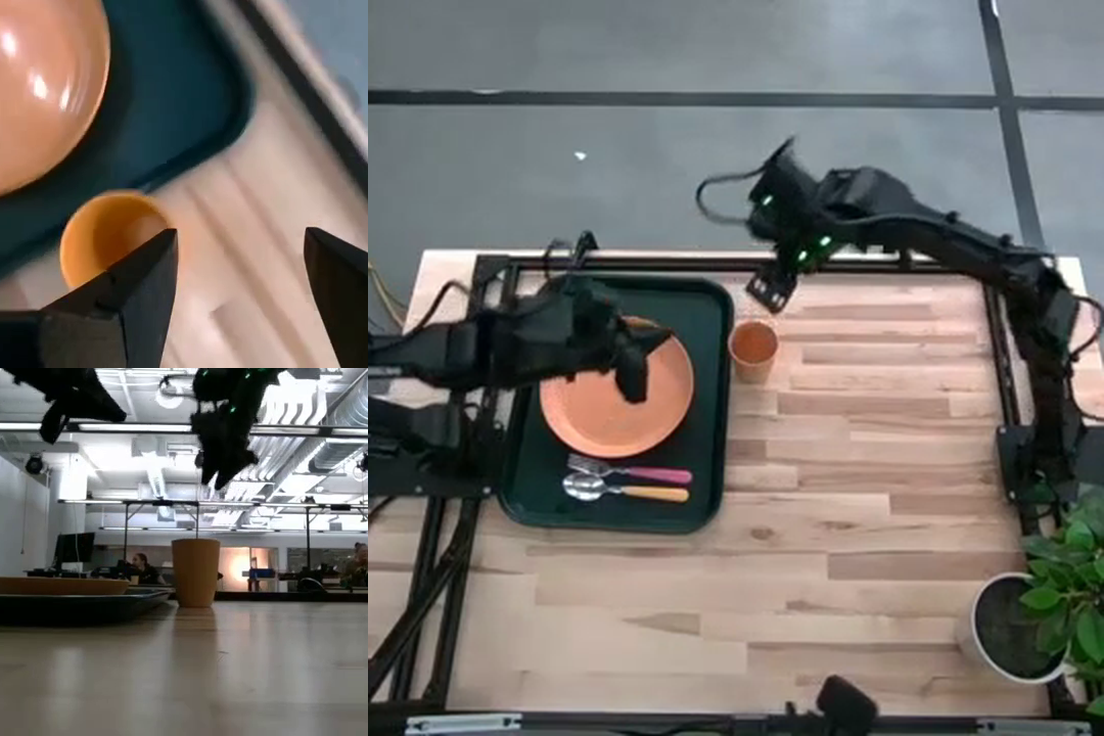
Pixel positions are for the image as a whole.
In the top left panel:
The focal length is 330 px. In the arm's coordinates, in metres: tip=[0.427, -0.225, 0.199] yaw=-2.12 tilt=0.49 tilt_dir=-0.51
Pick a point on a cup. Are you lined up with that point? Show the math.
Cup: at (108, 234)
Going straight down, the gripper lands at: (227, 233)
Gap right in the picture ≈ -0.110 m
Gap up in the picture ≈ -0.002 m
Picture right, in the arm's axes = (cos(yaw), sin(yaw)) = (cos(-2.12), sin(-2.12)) = (-0.522, -0.853)
Picture up, in the arm's axes = (-sin(yaw), cos(yaw)) = (0.853, -0.522)
Move = gap right × picture right + gap up × picture up = -0.110 × (-0.522, -0.853) + (-0.002) × (0.853, -0.522) = (0.056, 0.095) m
New position = tip + move = (0.427, -0.225) + (0.056, 0.095) = (0.483, -0.130) m
Length of the move = √(0.056² + 0.095²) = 0.110 m
Lined up (within 0.02 m)? 0.110 ≥ 0.02, so no
